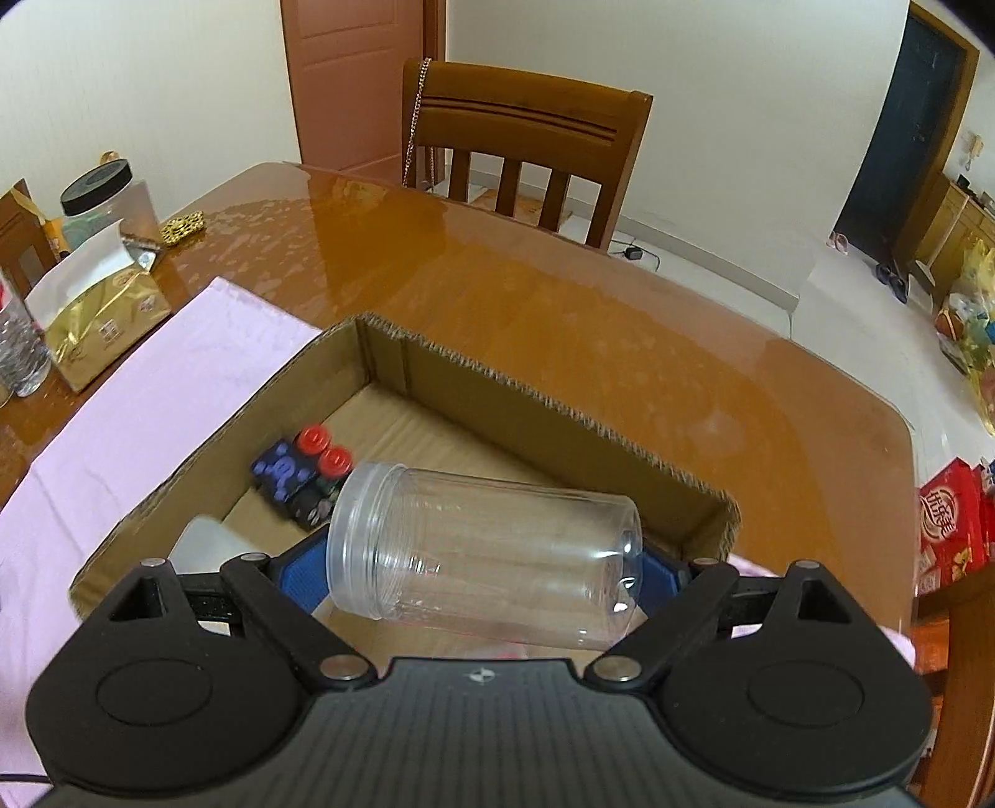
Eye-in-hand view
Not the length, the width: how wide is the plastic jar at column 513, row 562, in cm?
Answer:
4.5 cm
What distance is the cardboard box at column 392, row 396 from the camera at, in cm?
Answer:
31.6 cm
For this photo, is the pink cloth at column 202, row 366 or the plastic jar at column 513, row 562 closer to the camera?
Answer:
the plastic jar
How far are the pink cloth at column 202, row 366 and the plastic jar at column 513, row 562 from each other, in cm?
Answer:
34.4 cm
